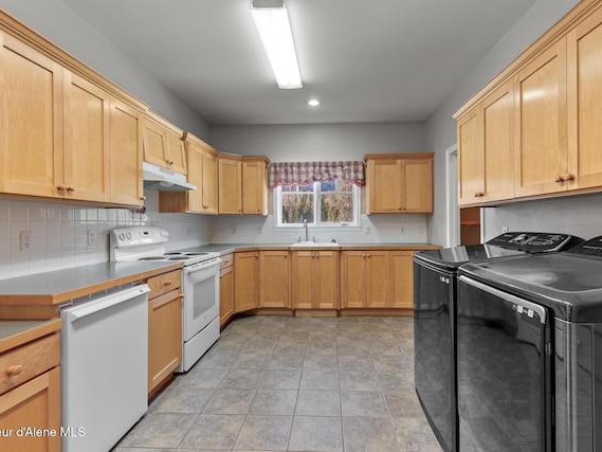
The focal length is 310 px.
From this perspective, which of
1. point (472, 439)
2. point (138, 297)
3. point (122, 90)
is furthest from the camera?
point (122, 90)

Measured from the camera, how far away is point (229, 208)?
433cm

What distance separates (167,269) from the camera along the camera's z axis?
2321 millimetres

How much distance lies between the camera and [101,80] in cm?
205

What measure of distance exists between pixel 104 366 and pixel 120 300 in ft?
1.08

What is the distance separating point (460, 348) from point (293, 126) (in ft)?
12.9

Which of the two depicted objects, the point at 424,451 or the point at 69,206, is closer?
the point at 424,451

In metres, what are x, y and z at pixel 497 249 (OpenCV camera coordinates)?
(1.23, 0.15, 1.88)

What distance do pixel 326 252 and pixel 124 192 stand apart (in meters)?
2.44

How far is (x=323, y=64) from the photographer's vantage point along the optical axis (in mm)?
2882

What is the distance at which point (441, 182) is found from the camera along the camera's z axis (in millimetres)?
3819

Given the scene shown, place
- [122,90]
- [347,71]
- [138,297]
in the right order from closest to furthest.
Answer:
[138,297], [122,90], [347,71]

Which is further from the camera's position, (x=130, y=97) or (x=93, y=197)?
(x=130, y=97)

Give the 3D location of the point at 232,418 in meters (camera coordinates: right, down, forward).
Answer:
(-0.43, 1.21, 1.97)

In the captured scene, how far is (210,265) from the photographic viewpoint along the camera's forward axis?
9.99 feet

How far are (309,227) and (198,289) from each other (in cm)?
222

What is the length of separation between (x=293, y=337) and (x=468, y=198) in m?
2.22

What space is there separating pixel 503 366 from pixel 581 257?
656 mm

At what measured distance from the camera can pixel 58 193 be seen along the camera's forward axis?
5.71ft

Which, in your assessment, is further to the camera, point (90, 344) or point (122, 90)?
point (122, 90)

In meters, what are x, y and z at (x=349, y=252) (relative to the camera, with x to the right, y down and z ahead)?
(0.64, 0.35, 4.02)

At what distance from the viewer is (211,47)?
2649 mm

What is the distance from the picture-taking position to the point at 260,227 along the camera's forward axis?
15.6 feet
